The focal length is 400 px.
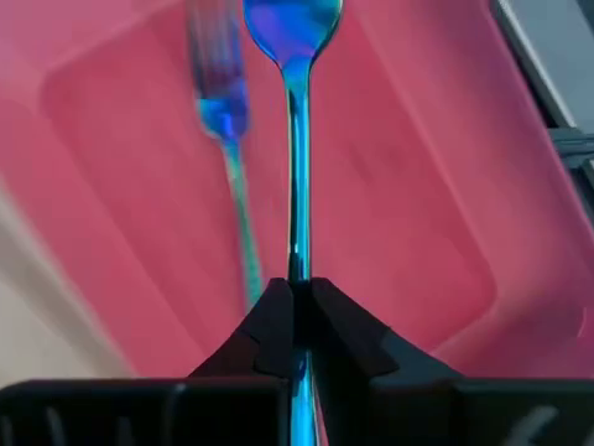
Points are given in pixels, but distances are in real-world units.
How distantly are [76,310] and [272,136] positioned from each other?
0.437ft

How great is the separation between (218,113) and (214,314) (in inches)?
4.10

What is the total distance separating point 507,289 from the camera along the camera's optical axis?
0.240 meters

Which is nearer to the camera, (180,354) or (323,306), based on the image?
(323,306)

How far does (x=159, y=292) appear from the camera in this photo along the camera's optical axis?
0.662ft

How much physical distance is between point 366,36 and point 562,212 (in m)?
0.127

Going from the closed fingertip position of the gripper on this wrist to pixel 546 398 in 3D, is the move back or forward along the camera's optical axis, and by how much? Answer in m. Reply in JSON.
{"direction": "back", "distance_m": 0.075}

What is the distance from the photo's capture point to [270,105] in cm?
20.8

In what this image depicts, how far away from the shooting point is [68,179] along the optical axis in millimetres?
189

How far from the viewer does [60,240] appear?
7.47 inches

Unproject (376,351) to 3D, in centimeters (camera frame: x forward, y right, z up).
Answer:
(6.7, 1.3, -2.1)

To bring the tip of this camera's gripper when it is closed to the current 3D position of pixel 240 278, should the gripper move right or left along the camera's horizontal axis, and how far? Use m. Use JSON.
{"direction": "left", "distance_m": 0.032}

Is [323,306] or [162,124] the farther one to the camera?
[162,124]

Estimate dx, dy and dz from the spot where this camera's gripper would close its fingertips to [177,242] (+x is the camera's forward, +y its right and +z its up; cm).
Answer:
(9.3, -6.4, 0.9)

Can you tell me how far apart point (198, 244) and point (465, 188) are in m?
0.149

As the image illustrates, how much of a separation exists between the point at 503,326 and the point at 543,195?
0.289ft

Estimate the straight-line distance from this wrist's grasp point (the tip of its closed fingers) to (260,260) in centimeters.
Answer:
10.4

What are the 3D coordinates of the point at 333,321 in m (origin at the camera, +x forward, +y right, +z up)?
(0.079, 0.007, -0.019)

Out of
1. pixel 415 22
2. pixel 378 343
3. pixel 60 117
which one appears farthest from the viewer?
pixel 415 22

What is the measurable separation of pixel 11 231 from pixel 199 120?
0.107m

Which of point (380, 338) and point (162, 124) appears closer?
point (380, 338)

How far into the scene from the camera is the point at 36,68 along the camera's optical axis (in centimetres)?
18.3

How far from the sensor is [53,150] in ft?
0.614

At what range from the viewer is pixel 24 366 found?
7.42 inches

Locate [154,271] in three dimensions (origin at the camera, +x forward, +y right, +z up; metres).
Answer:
(0.201, -0.074, -0.025)

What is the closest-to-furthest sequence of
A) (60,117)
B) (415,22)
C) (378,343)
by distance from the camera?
(378,343) < (60,117) < (415,22)

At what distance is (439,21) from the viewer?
0.671 feet
